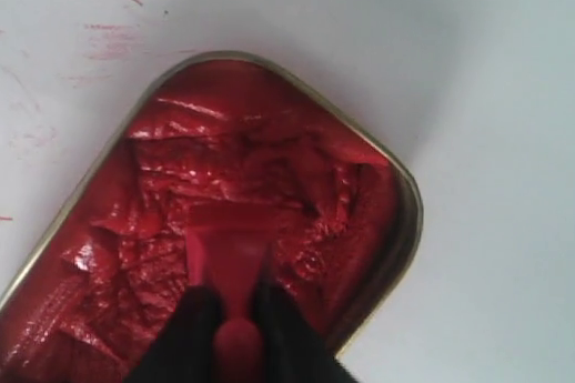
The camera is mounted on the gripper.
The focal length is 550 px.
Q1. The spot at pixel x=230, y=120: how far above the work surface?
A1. It's 32 millimetres up.

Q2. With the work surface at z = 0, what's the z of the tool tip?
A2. The tips are 48 millimetres up.

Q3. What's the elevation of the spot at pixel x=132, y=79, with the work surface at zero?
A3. Its height is 0 millimetres.

